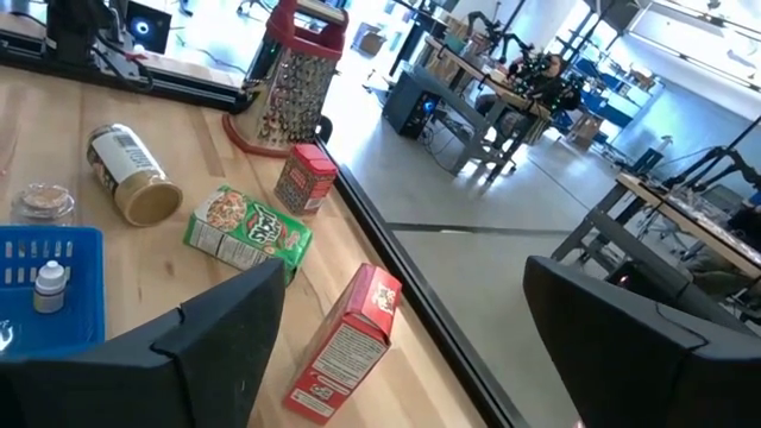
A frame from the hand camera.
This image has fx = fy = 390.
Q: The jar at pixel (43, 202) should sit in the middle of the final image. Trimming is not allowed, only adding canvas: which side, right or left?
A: left
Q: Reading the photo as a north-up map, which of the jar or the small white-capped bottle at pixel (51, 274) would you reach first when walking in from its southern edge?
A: the small white-capped bottle
